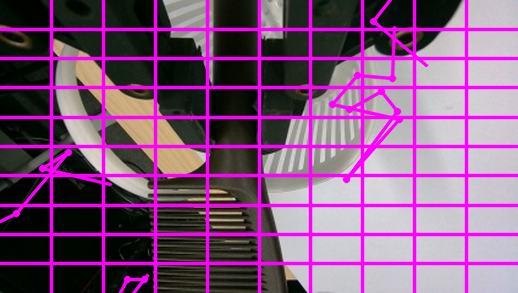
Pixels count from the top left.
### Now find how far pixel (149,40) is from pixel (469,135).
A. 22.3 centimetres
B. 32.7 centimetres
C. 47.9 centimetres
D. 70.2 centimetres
A.

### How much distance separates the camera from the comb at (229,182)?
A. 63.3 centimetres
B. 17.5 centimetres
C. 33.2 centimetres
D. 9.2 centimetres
D.

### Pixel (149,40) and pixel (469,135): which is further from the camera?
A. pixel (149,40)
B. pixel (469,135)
B.

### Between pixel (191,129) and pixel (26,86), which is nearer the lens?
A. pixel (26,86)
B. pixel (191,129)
B.

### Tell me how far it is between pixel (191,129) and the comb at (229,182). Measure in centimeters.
2.3 centimetres

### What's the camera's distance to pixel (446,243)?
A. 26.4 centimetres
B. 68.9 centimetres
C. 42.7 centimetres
A.

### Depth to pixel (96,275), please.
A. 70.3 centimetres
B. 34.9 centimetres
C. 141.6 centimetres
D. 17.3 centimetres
C.

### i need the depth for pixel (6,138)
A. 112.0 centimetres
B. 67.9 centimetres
A.

